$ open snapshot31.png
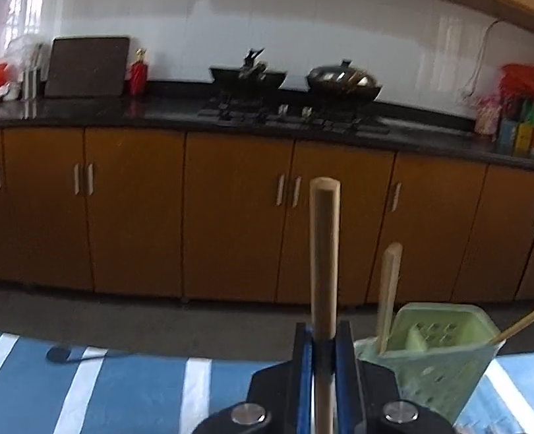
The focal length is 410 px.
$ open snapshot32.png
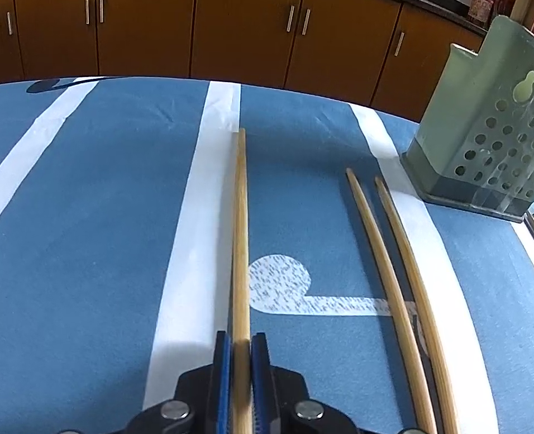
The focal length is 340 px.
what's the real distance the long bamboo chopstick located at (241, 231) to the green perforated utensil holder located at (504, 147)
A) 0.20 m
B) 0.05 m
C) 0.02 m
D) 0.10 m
A

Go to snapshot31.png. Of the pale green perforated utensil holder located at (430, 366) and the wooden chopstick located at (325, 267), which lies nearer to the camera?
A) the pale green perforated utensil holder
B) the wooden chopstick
B

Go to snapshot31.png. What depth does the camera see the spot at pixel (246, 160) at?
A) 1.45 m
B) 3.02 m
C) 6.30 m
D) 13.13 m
A

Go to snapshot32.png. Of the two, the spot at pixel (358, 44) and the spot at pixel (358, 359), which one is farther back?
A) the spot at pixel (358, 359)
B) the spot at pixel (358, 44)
B

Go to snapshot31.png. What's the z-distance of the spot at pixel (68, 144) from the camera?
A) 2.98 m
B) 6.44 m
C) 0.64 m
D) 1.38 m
D

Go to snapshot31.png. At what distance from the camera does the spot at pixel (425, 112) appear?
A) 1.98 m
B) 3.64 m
A

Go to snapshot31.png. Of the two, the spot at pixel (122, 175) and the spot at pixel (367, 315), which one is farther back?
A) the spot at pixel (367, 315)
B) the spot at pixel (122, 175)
A

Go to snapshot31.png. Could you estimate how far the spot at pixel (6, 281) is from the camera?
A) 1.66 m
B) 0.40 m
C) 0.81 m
A

